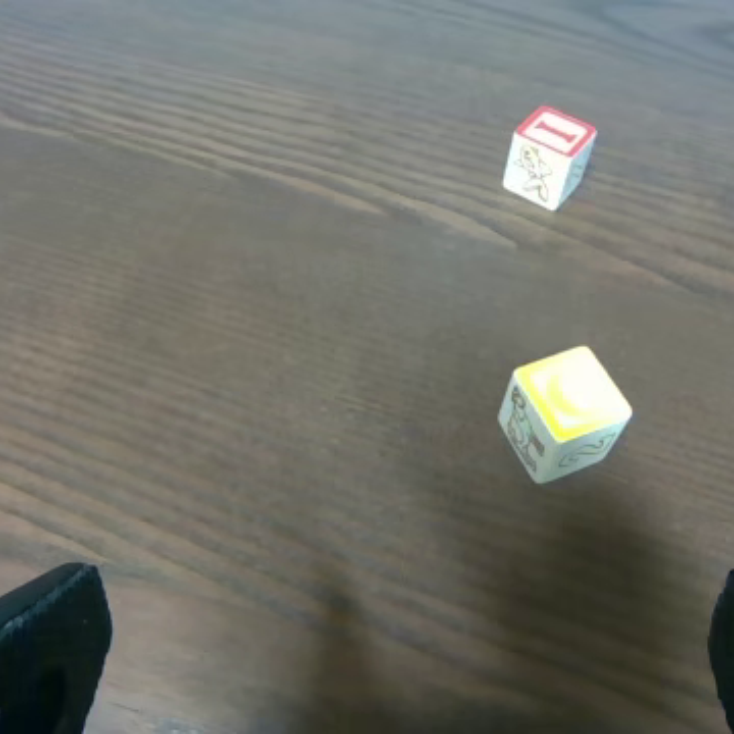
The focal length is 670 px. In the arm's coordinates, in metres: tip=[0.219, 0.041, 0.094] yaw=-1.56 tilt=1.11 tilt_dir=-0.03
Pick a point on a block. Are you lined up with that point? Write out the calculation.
Block: at (565, 410)
Spot straight below the gripper: (371, 726)
Error right in the image ~ 0.058 m
Error up in the image ~ 0.086 m
Image right, in the arm's axes = (cos(yaw), sin(yaw)) = (cos(-1.56), sin(-1.56)) = (0.011, -1.000)
Image up, in the arm's axes = (-sin(yaw), cos(yaw)) = (1.000, 0.011)
Move = error right * image right + error up * image up = 0.058 * (0.011, -1.000) + 0.086 * (1.000, 0.011) = (0.087, -0.057) m
Target = tip + move = (0.219, 0.041) + (0.087, -0.057) = (0.306, -0.016) m
Distance to move = sqrt(0.087**2 + (-0.057)**2) = 0.104 m
Lined up (within 0.02 m)? 0.104 >= 0.02, so no
